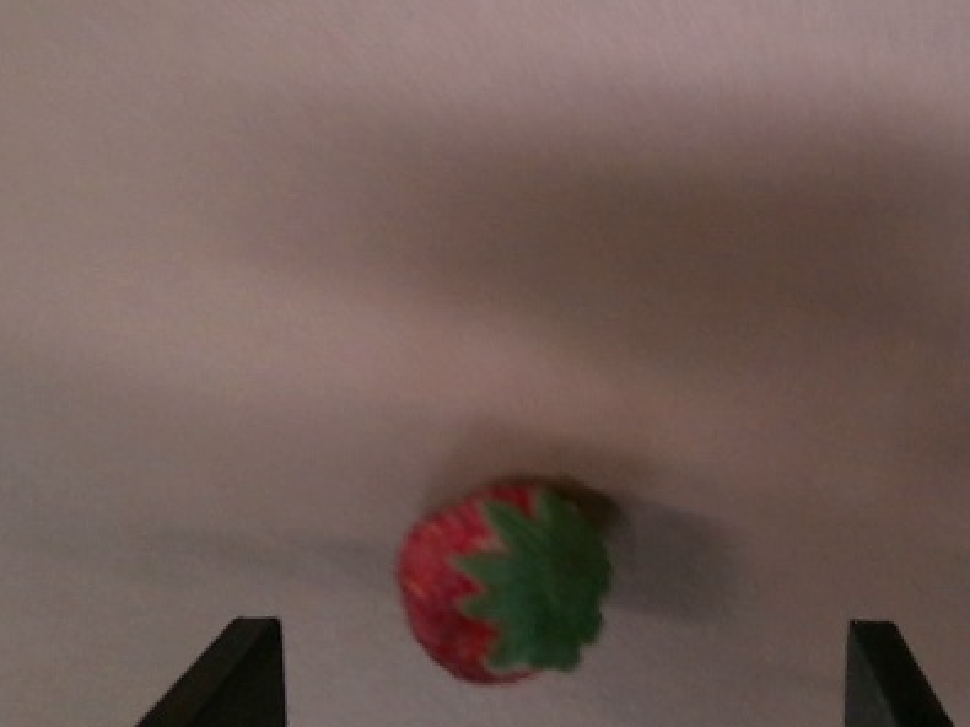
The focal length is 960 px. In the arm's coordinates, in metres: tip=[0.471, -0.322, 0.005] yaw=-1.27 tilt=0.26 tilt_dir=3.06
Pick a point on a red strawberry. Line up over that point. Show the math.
Red strawberry: at (502, 571)
Where the gripper would land: (566, 640)
Error right in the image ≈ -0.010 m
Error up in the image ≈ 0.016 m
Image right, in the arm's axes = (cos(yaw), sin(yaw)) = (cos(-1.27), sin(-1.27)) = (0.296, -0.955)
Image up, in the arm's axes = (-sin(yaw), cos(yaw)) = (0.955, 0.296)
Move = error right × image right + error up × image up = -0.010 × (0.296, -0.955) + 0.016 × (0.955, 0.296) = (0.012, 0.014) m
New position = tip + move = (0.471, -0.322) + (0.012, 0.014) = (0.483, -0.308) m
Distance to move = √(0.012² + 0.014²) = 0.018 m
Already lined up (within 0.02 m)? 0.018 < 0.02, so yes
